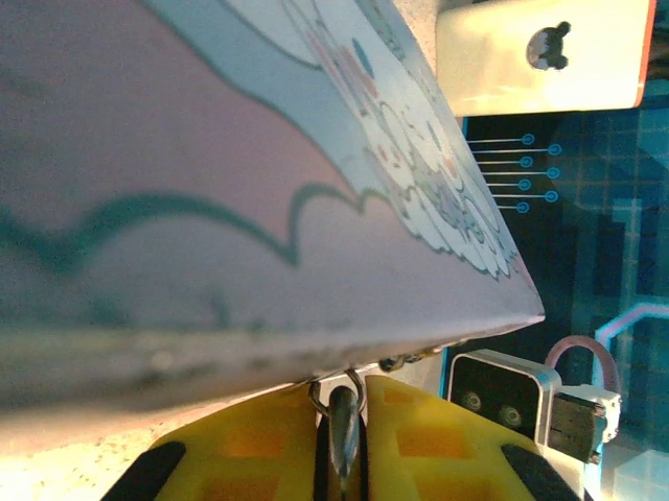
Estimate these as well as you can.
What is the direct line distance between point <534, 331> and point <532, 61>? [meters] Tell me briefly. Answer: The actual distance between point <534, 331> and point <532, 61> is close to 0.385 meters.
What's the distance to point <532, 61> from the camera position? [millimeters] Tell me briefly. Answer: Point <532, 61> is at a depth of 425 millimeters.
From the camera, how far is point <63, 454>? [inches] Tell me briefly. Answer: Relative to the camera, point <63, 454> sits at a depth of 5.2 inches.
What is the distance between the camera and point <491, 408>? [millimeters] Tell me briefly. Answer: Point <491, 408> is at a depth of 178 millimeters.
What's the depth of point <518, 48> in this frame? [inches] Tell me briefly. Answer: Point <518, 48> lies at roughly 16.8 inches from the camera.
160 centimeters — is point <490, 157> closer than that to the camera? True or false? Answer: true
